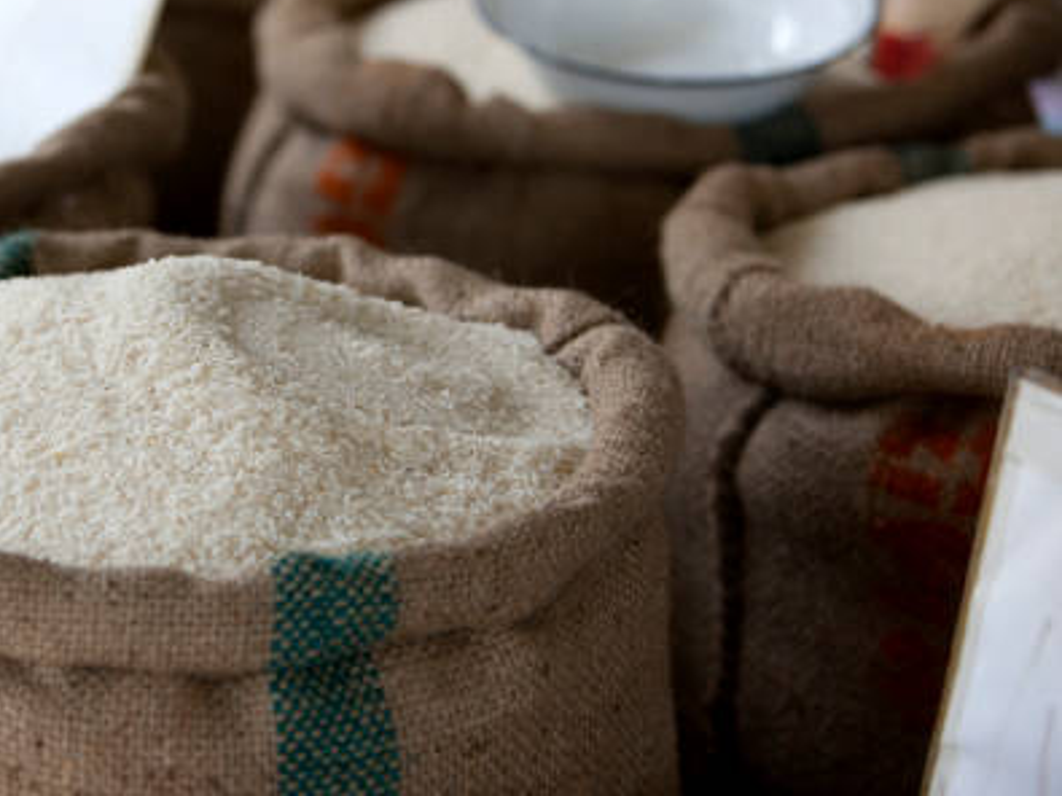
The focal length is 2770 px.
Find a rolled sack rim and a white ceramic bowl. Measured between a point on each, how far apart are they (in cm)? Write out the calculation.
Rolled sack rim: pixel (98, 603), depth ≈ 102.8 cm
White ceramic bowl: pixel (678, 14), depth ≈ 171.0 cm
Difference across the image ≈ 42.5 cm
Depth difference = 171.0 − 102.8 = 68.2 cm
Distance = √(difference across the image² + depth difference²) = √(42.5² + 68.2²) = 80.4 cm
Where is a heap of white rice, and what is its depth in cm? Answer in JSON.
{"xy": [154, 420], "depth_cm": 114.0}
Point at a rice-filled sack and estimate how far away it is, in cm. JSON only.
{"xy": [108, 531], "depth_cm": 108.7}
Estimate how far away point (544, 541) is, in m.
1.070
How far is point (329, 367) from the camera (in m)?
1.189
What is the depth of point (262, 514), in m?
1.086
